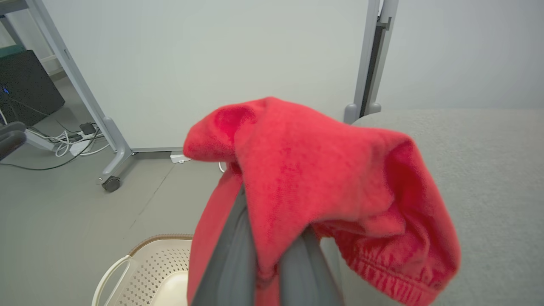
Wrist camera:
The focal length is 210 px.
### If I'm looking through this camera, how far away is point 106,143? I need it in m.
1.114 m.

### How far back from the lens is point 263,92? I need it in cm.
70.5 cm.

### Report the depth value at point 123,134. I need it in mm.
861 mm.

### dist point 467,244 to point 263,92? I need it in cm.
62.7 cm.

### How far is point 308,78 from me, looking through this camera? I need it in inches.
26.3 in.

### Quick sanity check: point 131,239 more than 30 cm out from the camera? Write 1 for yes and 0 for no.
1

